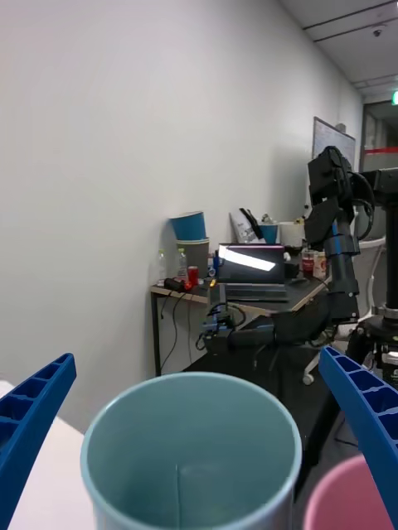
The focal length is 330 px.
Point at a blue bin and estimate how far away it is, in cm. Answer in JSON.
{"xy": [191, 225], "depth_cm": 183.3}
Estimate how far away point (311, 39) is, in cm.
342.9
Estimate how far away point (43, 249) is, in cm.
132.1
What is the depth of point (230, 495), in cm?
30.5
